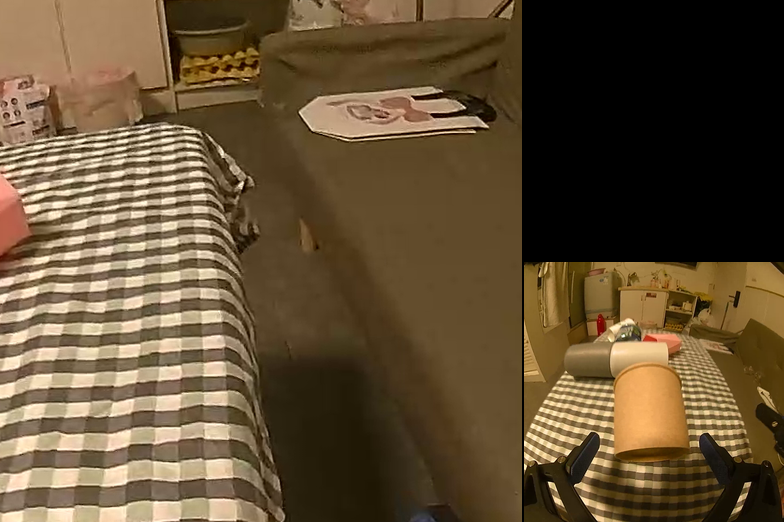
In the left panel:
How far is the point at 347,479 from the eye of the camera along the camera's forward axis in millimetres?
816

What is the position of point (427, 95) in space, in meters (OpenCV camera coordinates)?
(0.355, -0.355, 1.154)

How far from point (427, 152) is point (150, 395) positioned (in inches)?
32.17

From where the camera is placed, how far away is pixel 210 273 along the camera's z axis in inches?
12.52

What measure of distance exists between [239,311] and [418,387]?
0.359m

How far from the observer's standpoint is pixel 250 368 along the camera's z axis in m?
0.267

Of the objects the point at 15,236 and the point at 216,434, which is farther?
the point at 15,236

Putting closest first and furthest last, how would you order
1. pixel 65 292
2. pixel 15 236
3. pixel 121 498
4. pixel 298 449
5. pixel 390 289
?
pixel 121 498 → pixel 65 292 → pixel 15 236 → pixel 390 289 → pixel 298 449

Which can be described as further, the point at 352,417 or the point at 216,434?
the point at 352,417

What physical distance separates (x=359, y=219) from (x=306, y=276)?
1.530 ft

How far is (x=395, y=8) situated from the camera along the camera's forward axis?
6.147ft

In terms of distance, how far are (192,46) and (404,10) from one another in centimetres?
77.1

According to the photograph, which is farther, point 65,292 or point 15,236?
point 15,236

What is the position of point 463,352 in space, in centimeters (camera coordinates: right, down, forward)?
(21.0, 8.8, 56.6)

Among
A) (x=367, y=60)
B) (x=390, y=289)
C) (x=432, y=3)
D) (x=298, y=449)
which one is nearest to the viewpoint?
(x=390, y=289)

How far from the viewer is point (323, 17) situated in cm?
192.8

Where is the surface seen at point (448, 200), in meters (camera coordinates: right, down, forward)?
(0.274, -0.093, 0.813)

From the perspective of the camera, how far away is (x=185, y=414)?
9.06 inches

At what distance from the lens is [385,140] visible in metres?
0.987

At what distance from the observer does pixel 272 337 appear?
1087mm

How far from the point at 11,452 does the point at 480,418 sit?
0.425 meters

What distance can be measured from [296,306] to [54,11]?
1.371m

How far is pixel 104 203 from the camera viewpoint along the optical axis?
397 mm
